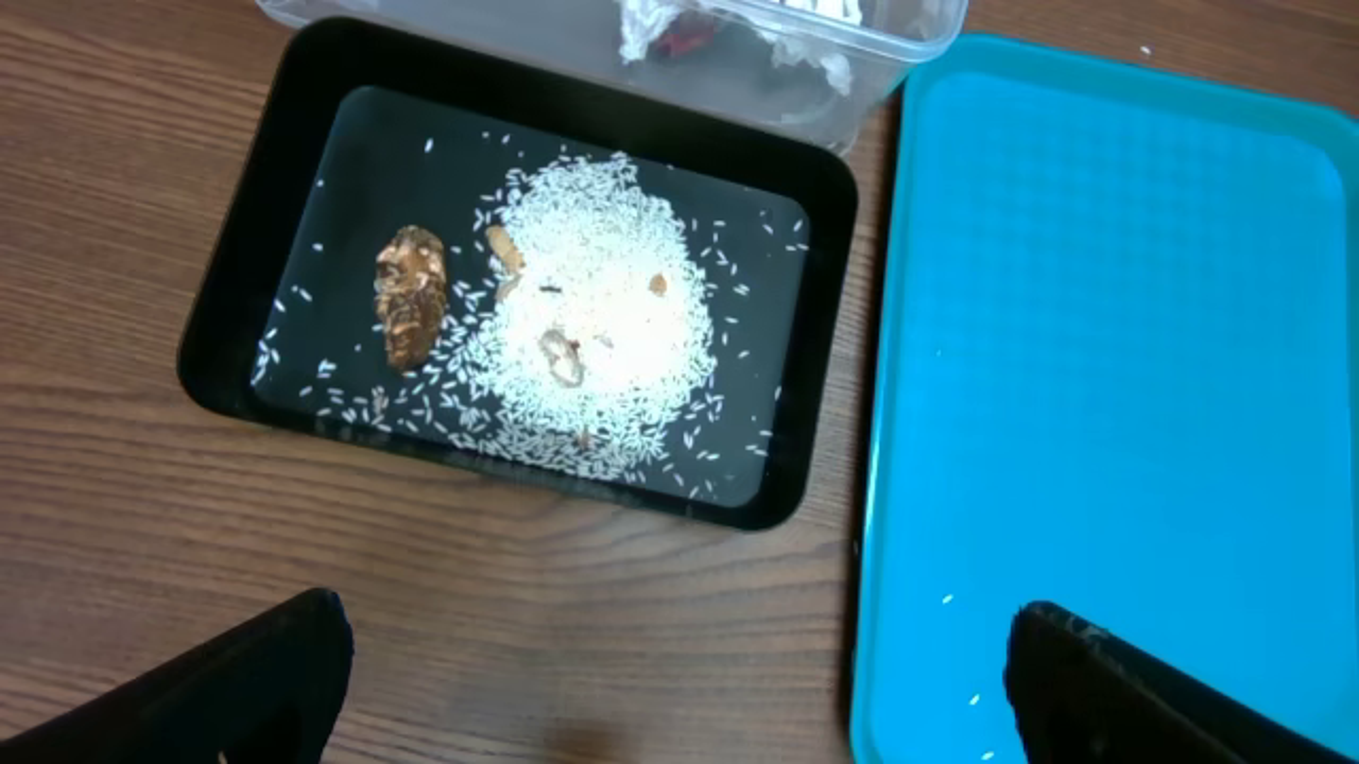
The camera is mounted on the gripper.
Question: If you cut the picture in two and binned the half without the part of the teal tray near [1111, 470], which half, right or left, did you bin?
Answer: left

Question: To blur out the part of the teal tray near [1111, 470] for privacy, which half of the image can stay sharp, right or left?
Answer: left

